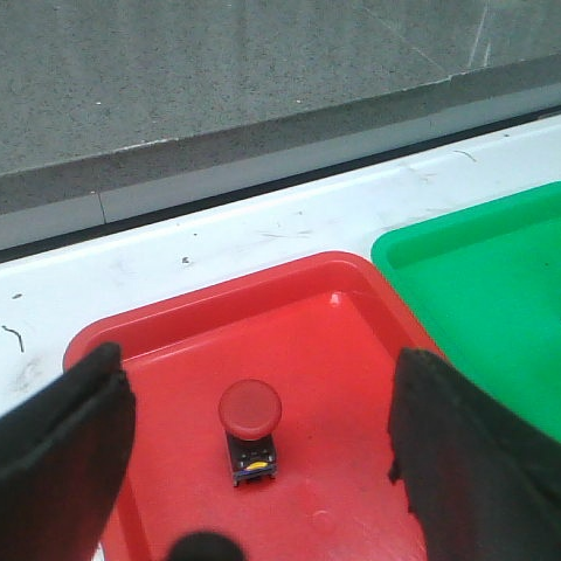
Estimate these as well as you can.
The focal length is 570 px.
Measure the width of the red button near column 249, row 403 from the image. Answer: 0.037 m
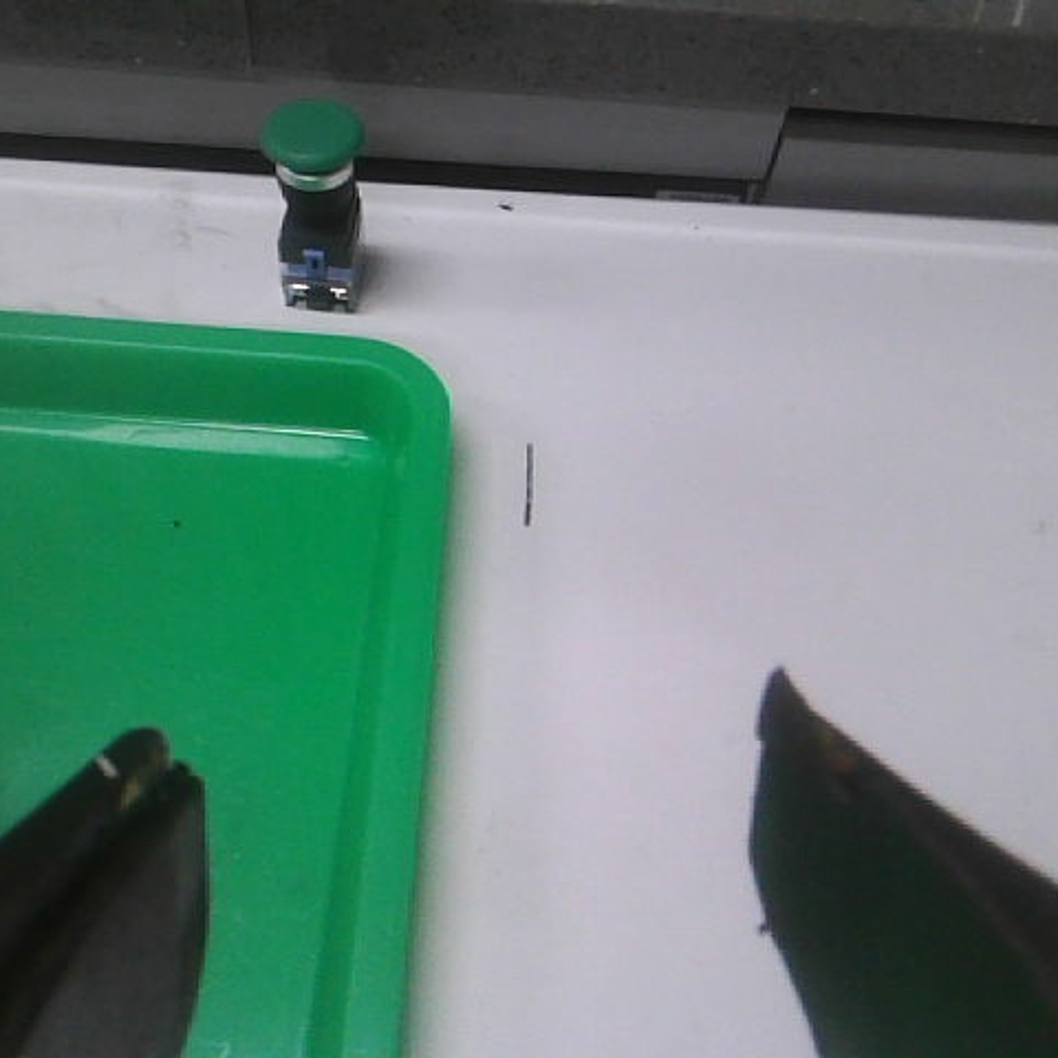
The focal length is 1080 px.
Measure the width of the green button near column 311, row 137 from the image. Answer: 0.036 m
